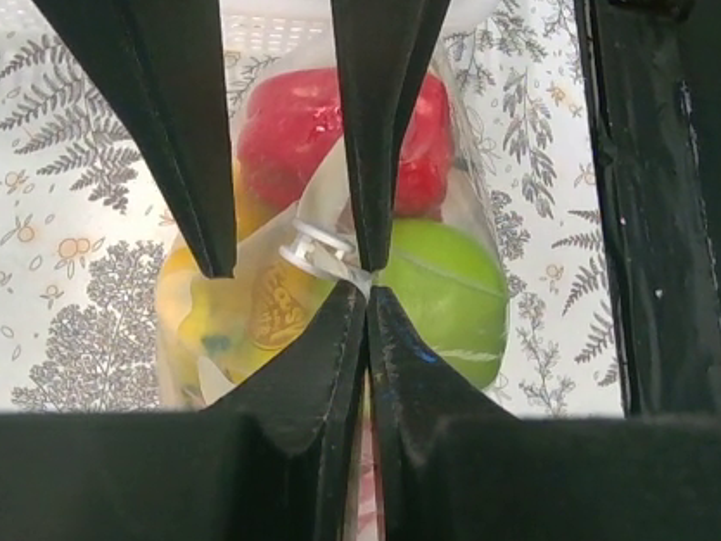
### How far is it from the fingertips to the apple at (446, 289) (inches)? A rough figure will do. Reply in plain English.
The apple at (446, 289) sits 4 inches from the gripper's fingertips.

